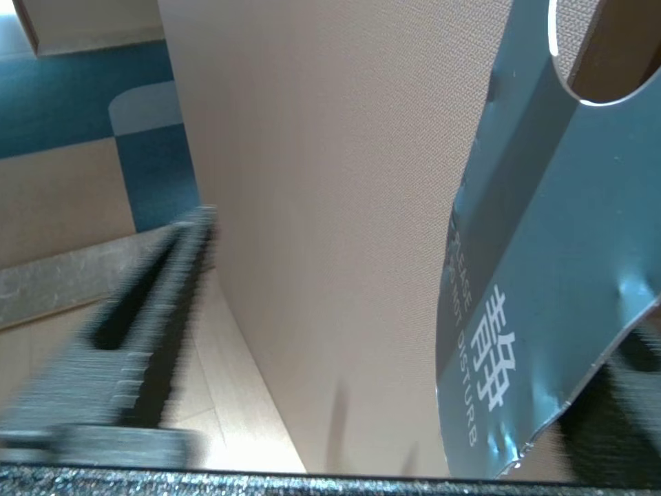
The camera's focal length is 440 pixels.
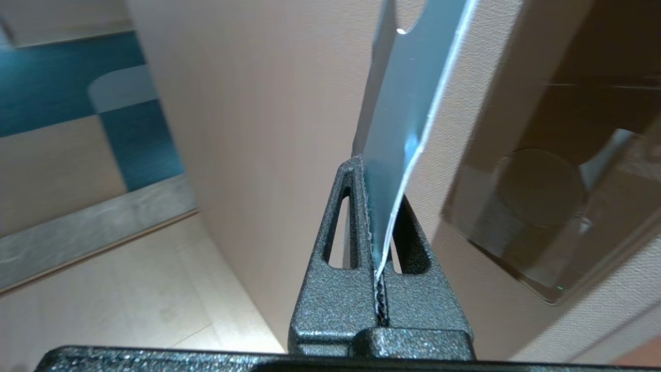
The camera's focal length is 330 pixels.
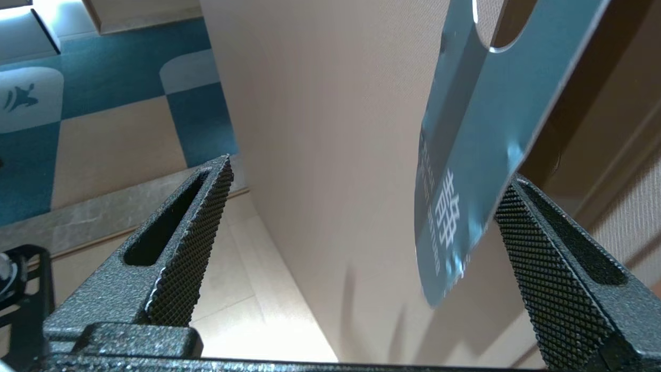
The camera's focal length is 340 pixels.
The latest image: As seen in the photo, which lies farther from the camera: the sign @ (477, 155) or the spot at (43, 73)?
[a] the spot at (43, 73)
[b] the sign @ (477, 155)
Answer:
a
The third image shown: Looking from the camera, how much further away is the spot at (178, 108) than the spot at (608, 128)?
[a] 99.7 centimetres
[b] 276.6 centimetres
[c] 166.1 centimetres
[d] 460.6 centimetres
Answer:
c
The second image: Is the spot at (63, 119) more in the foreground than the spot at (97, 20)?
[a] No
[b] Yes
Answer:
b
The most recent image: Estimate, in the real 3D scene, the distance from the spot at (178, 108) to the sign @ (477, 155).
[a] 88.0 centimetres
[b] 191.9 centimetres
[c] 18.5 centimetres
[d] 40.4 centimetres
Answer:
b
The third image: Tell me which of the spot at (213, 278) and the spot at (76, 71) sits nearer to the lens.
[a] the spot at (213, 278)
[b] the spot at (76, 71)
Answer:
a
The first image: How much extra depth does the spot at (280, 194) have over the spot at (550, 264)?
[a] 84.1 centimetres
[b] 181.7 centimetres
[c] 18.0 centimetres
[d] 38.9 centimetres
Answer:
d
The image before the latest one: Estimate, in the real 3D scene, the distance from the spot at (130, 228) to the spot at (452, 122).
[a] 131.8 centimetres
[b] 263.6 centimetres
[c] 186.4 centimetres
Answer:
a
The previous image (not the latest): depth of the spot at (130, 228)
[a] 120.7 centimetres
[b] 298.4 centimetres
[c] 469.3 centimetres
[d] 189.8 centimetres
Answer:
a
